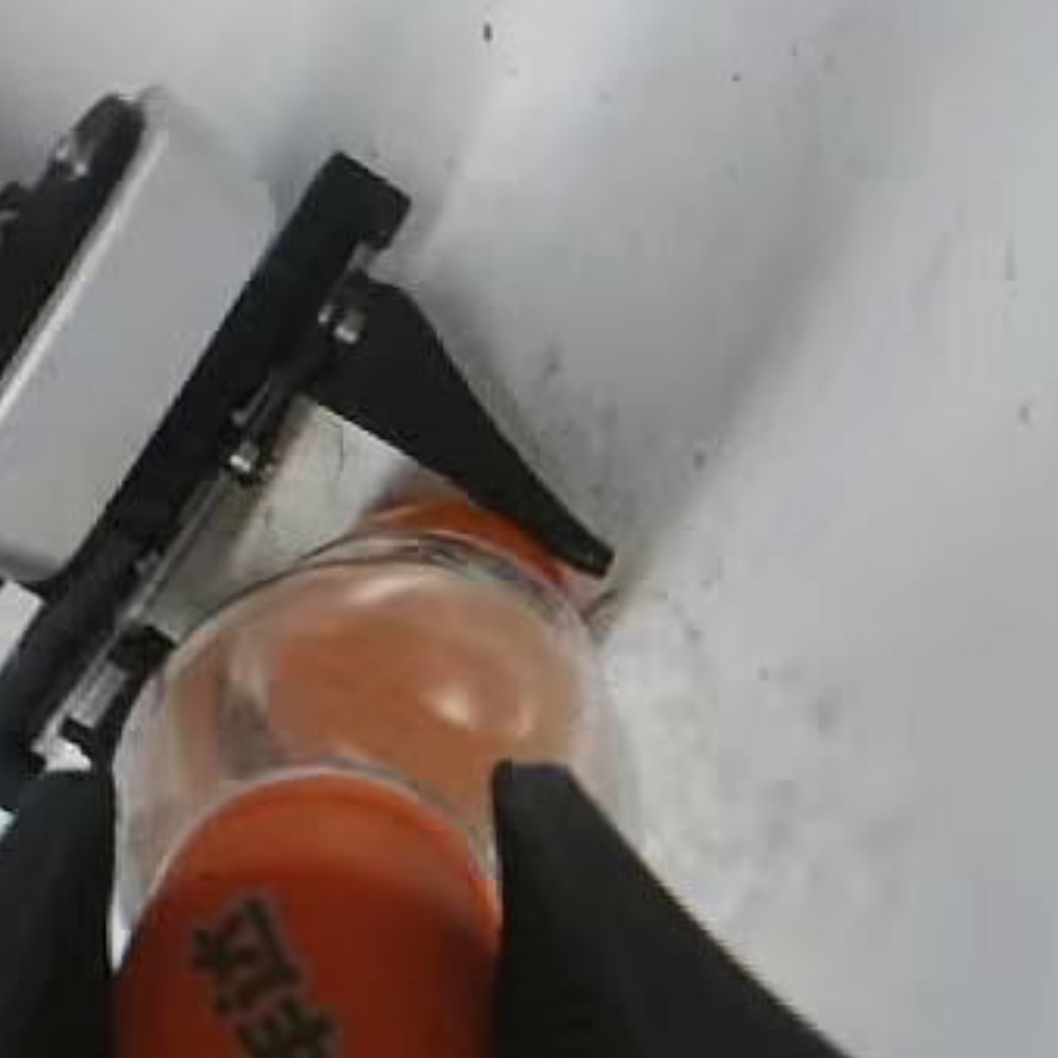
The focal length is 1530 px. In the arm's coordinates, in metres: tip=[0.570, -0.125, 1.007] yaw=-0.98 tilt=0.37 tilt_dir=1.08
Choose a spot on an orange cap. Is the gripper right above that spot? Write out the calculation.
Orange cap: at (316, 1031)
Spot straight below the gripper: (311, 895)
Offset right in the picture ≈ 0.004 m
Offset up in the picture ≈ -0.003 m
Picture right, in the arm's axes = (cos(yaw), sin(yaw)) = (cos(-0.98), sin(-0.98)) = (0.557, -0.830)
Picture up, in the arm's axes = (-sin(yaw), cos(yaw)) = (0.830, 0.557)
Move = offset right × picture right + offset up × picture up = 0.004 × (0.557, -0.830) + (-0.003) × (0.830, 0.557) = (0.000, -0.005) m
Target = tip + move = (0.570, -0.125) + (0.000, -0.005) = (0.570, -0.130) m
Length of the move = √(0.000² + (-0.005)²) = 0.005 m
Lined up (within 0.02 m)? 0.005 < 0.02, so yes
